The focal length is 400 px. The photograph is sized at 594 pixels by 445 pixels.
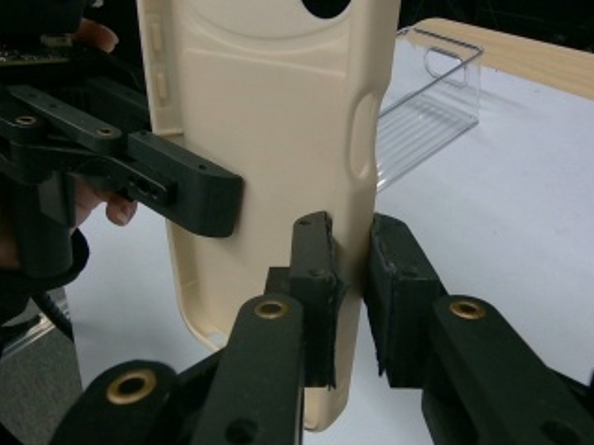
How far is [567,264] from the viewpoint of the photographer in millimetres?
260

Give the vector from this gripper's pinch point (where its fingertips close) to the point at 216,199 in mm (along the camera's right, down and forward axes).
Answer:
(-38, -15, 12)

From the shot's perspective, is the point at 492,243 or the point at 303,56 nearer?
the point at 303,56

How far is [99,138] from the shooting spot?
0.416ft

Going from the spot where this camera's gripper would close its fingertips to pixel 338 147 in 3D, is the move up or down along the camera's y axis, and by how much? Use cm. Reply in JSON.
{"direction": "up", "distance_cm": 2.4}

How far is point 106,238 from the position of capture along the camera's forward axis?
0.442 m

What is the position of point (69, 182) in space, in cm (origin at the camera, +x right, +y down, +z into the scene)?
(-8.5, -1.5, 15.4)

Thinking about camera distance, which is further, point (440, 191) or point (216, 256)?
point (440, 191)

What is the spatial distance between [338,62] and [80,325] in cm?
37.1

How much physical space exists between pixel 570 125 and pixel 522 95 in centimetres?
6.2

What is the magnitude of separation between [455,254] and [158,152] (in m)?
0.234

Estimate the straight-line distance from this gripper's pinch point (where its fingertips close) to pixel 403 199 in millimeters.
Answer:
247

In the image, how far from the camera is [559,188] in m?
0.301

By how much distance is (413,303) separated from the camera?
7.3cm

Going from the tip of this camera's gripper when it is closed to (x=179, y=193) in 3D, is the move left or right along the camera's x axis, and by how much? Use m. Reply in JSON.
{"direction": "left", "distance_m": 0.051}

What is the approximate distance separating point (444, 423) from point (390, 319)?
0.019m

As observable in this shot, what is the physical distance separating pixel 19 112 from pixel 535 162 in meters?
0.346

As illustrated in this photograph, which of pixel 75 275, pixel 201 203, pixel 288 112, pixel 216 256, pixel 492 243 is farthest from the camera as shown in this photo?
pixel 492 243

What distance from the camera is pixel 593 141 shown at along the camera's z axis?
0.319 metres

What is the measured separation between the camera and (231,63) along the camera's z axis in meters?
0.102

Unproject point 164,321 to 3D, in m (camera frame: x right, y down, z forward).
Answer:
(-0.111, 0.083, 0.341)

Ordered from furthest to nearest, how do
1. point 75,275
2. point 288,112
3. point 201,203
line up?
point 75,275, point 201,203, point 288,112

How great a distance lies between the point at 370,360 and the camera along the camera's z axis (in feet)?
0.857

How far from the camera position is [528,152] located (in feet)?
1.094

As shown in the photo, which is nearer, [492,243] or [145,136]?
[145,136]

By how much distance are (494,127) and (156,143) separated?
1.100ft

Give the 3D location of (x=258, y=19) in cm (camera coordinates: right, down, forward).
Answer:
(-0.9, -4.7, 9.3)
